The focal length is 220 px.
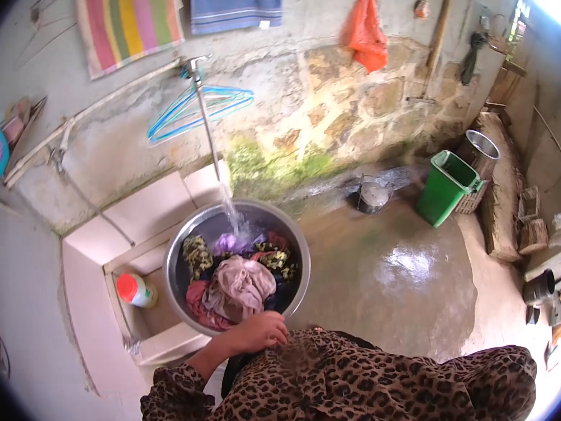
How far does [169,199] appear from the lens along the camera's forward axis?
1038 mm

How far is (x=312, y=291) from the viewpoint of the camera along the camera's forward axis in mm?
1441

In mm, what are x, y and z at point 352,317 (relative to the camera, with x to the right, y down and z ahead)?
(480, 742, 1326)

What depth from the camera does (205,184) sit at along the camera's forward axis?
109.4 cm

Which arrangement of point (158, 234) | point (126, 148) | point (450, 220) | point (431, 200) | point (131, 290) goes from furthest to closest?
point (450, 220) → point (431, 200) → point (158, 234) → point (131, 290) → point (126, 148)

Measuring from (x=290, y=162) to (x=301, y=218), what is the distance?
0.469 metres

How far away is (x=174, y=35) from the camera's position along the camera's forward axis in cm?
44.7

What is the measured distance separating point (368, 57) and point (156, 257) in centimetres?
167.5

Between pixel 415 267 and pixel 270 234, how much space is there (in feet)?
3.898

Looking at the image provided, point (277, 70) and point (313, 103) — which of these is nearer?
point (277, 70)

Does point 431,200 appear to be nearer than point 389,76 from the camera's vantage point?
No

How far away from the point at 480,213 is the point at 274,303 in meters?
2.351

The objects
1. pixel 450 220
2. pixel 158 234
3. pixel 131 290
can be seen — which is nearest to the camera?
pixel 131 290

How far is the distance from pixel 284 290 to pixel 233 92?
840 mm

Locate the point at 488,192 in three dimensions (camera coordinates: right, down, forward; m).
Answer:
(2.145, -0.140, 1.513)

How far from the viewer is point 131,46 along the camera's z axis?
0.419 meters

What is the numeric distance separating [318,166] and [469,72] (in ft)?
5.603

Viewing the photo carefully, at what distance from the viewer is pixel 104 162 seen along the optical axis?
751 mm

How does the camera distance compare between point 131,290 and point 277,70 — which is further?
point 131,290

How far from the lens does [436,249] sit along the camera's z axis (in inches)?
59.42

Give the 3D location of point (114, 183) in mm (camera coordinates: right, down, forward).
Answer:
(-814, -116, 851)

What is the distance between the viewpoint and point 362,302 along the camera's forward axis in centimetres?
137.8

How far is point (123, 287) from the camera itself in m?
0.947
